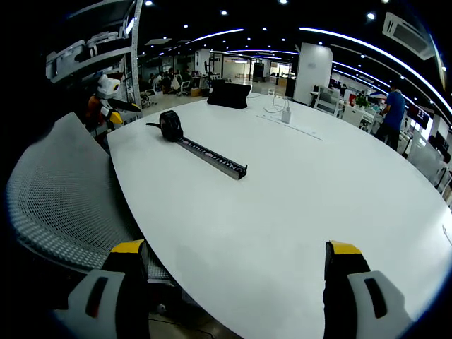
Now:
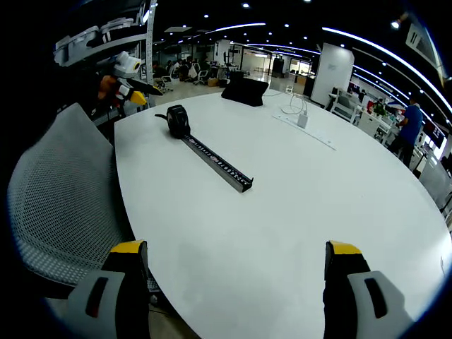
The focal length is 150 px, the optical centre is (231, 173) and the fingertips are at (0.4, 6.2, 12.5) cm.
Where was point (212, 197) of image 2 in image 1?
[211, 186]
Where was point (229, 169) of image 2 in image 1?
[224, 161]
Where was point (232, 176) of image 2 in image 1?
[228, 166]
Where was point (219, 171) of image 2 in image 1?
[215, 164]
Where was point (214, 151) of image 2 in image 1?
[208, 148]
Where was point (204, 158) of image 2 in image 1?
[199, 155]
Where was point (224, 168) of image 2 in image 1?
[219, 161]
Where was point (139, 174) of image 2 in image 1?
[137, 177]
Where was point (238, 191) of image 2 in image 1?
[234, 179]
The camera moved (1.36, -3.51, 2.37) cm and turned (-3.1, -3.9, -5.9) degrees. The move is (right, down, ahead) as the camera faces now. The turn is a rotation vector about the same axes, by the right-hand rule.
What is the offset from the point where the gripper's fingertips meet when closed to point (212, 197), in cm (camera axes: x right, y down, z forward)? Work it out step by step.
In image 1: (211, 186)
Lens distortion: small
Without the rotation = (211, 186) rotated by (3.1, 3.9, 5.9) degrees = (221, 176)
Parallax in y = 176 - 197 = -21 px
Pixels from centre = 176 - 173 = 3 px
Depth = (focal length * move down - pixels from centre * move ahead) / parallax = (150 * (-3.51) - 3 * 2.37) / (-21) = (-526.5 - 7.11) / (-21) = -533.61 / (-21) = 25.4 cm
Right of the camera = (x - centre x) * depth / focal length = (212 - 231) * 25.4 / 150 = -3.2 cm
Down from the camera = (y - centre y) * depth / focal length = (197 - 173) * 25.4 / 150 = 4.1 cm
From the fingertips = (right, down, depth) - fingertips = (-3.2, 4.1, 25.4) - (0.4, 6.2, 12.5) = (-3.6, -2.1, 12.9) cm
Between the fingers? no
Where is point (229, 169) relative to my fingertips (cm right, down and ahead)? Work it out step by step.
In image 1: (224, 161)
Lens distortion: small
Without the rotation = (224, 161) rotated by (3.1, 3.9, 5.9) degrees = (236, 153)
Parallax in y = 153 - 169 = -16 px
Pixels from centre = 153 - 173 = -20 px
Depth = (focal length * move down - pixels from centre * move ahead) / parallax = (150 * (-3.51) - (-20) * 2.37) / (-16) = (-526.5 - (-47.4)) / (-16) = -479.1 / (-16) = 29.9 cm
Right of the camera = (x - centre x) * depth / focal length = (229 - 231) * 29.9 / 150 = -0.4 cm
Down from the camera = (y - centre y) * depth / focal length = (169 - 173) * 29.9 / 150 = -0.8 cm
From the fingertips = (right, down, depth) - fingertips = (-0.4, -0.8, 29.9) - (0.4, 6.2, 12.5) = (-0.8, -7.0, 17.4) cm
Between the fingers? no
